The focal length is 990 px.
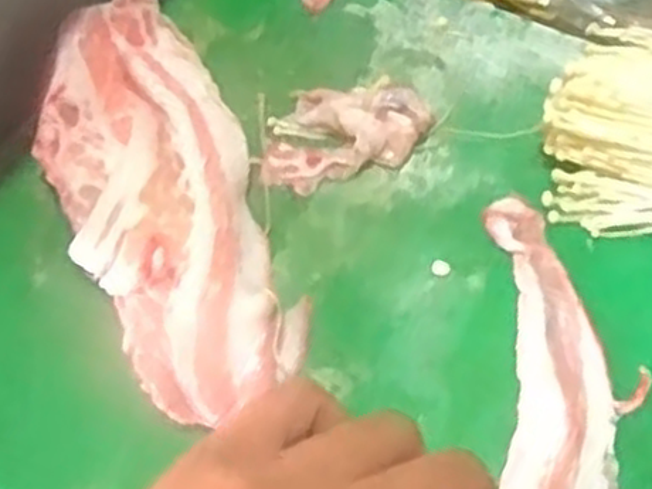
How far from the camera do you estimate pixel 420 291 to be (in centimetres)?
38.1

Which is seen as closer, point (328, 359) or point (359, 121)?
point (328, 359)

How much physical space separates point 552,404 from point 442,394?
38 mm

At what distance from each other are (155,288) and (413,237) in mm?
104

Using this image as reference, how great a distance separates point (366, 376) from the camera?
0.36 meters

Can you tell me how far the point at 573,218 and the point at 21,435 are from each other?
226mm

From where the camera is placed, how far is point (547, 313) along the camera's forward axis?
372 mm

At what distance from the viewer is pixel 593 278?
383mm

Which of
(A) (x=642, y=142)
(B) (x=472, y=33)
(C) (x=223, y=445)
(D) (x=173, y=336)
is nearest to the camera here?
(C) (x=223, y=445)

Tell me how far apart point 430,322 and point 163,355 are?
0.10 meters

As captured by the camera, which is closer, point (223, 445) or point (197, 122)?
point (223, 445)

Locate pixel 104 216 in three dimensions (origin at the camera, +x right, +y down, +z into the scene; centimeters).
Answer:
(-8.5, -1.1, 37.9)

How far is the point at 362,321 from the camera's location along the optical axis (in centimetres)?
37.4

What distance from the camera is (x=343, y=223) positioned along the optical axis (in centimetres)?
40.1

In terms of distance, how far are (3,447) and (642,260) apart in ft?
0.82

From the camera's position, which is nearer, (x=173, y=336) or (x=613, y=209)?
(x=173, y=336)

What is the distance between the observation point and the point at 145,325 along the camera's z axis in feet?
1.18

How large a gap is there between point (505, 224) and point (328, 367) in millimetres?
94

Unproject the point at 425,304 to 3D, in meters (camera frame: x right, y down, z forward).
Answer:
(0.038, 0.023, 0.378)

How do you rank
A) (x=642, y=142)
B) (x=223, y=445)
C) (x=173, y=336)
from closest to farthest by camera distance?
(x=223, y=445), (x=173, y=336), (x=642, y=142)

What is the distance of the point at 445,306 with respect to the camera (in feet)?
1.24

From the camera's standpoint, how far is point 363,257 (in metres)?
0.39

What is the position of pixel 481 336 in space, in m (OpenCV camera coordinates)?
(0.058, 0.034, 0.369)
